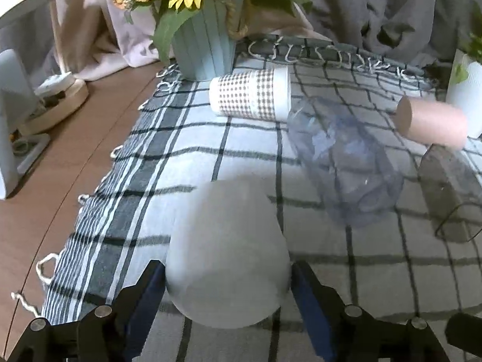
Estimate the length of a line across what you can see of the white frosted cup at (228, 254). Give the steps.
Physical size ~ 5.9 cm
Edges: (164, 264), (287, 245)
Size in pixels = sqrt((287 - 164)**2 + (264 - 245)**2) = 124 px
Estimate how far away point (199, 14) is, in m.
0.263
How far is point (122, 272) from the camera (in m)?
0.170
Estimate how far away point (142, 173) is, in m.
0.235
